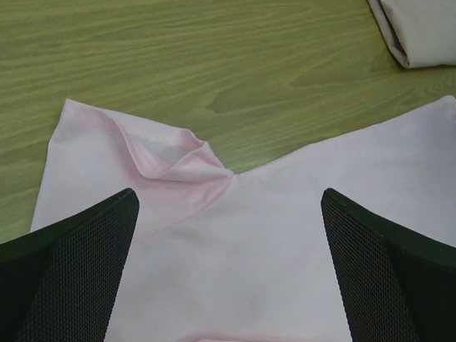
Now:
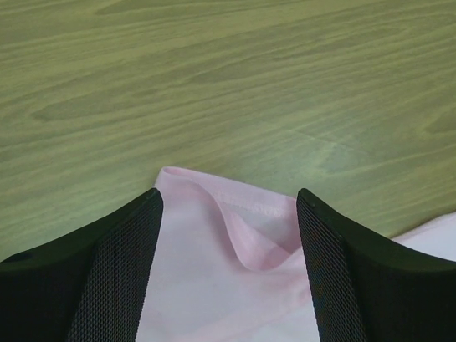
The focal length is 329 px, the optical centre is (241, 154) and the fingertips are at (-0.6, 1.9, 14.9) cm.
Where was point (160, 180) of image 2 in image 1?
[66, 113]
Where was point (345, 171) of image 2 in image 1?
[228, 111]
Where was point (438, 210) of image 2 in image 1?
[304, 141]
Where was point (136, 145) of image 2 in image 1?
[43, 86]
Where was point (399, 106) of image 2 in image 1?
[268, 66]
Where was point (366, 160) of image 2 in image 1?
[245, 104]
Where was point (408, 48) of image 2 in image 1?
[272, 25]
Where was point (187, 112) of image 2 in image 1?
[90, 62]
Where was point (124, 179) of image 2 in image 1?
[31, 113]
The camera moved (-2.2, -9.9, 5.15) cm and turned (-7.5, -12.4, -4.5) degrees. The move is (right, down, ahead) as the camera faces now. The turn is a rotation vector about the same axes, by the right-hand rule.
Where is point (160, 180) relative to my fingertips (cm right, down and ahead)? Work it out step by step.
In image 1: (66, 113)
Lens distortion: small
Corrected for the turn = (66, 113) rotated by (7.5, 12.4, 4.5) degrees = (151, 63)
Disparity in y = 63 - 180 = -117 px
Pixels from centre = 63 - 154 = -91 px
Depth = (focal length × move down - pixels from centre × move ahead) / disparity = (329 × (-9.9) - (-91) × 5.15) / (-117) = (-3257.1 - (-468.65)) / (-117) = -2788.45 / (-117) = 23.8 cm
Right of the camera = (x - centre x) × depth / focal length = (160 - 241) × 23.8 / 329 = -5.9 cm
Down from the camera = (y - centre y) × depth / focal length = (180 - 154) × 23.8 / 329 = 1.9 cm
From the fingertips = (right, down, depth) - fingertips = (-5.9, 1.9, 23.8) - (-0.6, 1.9, 14.9) = (-5.3, 0.0, 8.9) cm
Would the fingertips close on that exact spot? no
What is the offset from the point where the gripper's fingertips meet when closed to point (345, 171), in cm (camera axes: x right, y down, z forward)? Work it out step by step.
In image 1: (228, 111)
Lens distortion: small
Corrected for the turn = (228, 111) rotated by (7.5, 12.4, 4.5) degrees = (306, 67)
Disparity in y = 67 - 171 = -104 px
Pixels from centre = 67 - 154 = -87 px
Depth = (focal length × move down - pixels from centre × move ahead) / disparity = (329 × (-9.9) - (-87) × 5.15) / (-104) = (-3257.1 - (-448.05)) / (-104) = -2809.05 / (-104) = 27.0 cm
Right of the camera = (x - centre x) × depth / focal length = (345 - 241) × 27.0 / 329 = 8.5 cm
Down from the camera = (y - centre y) × depth / focal length = (171 - 154) × 27.0 / 329 = 1.4 cm
From the fingertips = (right, down, depth) - fingertips = (8.5, 1.4, 27.0) - (-0.6, 1.9, 14.9) = (9.1, -0.5, 12.1) cm
Would the fingertips close on that exact spot? no
